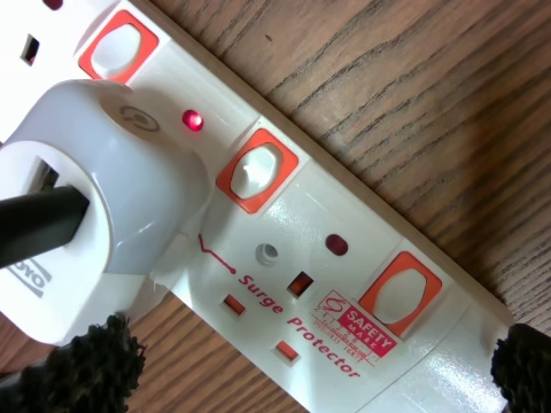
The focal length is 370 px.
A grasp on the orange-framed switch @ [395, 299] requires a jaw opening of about 2 centimetres.
